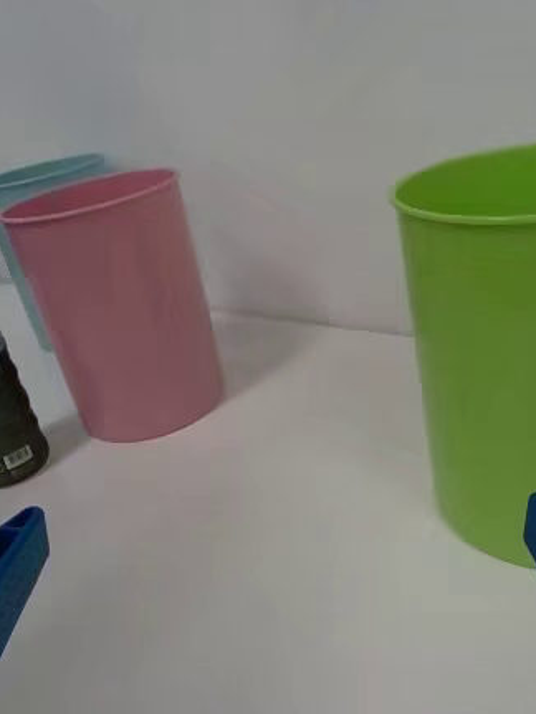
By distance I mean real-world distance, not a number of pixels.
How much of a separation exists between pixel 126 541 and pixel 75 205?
0.33 metres

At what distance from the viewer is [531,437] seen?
1.079 ft

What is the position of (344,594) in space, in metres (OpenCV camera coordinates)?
(0.045, 0.139, 0.385)

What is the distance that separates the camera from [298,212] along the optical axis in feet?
2.16

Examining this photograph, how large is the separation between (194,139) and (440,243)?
453 millimetres

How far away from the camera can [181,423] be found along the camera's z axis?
586 millimetres

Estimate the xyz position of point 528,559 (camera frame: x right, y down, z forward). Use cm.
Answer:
(14.8, 11.5, 36.8)

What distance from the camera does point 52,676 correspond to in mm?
379

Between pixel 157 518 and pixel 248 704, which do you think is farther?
pixel 157 518

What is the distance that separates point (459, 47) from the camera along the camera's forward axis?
1.577ft

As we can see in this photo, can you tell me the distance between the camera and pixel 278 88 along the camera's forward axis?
0.60 metres

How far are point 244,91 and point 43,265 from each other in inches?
10.52

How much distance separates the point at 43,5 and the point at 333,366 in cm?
53.0

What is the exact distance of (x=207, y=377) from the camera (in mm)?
601

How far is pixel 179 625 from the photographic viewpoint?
39.1cm

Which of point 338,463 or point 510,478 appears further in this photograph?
point 338,463

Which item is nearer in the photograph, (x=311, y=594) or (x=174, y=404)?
(x=311, y=594)

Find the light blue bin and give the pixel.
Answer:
[33,190]

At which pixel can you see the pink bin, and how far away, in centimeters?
[118,298], 52.1 centimeters
